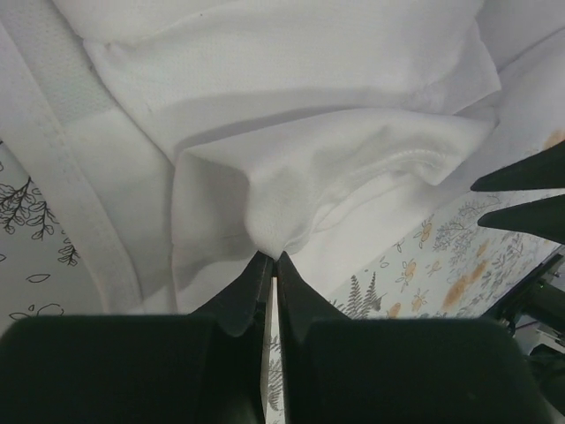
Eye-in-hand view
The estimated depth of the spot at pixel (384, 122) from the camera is 5.6 in.
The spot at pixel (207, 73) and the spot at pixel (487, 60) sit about 5.5 in from each other.
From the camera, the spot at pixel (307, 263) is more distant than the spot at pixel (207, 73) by 3.0 in.
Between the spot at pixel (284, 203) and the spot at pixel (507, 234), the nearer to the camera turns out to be the spot at pixel (284, 203).
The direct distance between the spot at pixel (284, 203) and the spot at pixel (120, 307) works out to 3.1 in.
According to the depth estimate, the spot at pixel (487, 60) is 6.6 in from the camera.
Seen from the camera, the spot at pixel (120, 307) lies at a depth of 5.5 in.
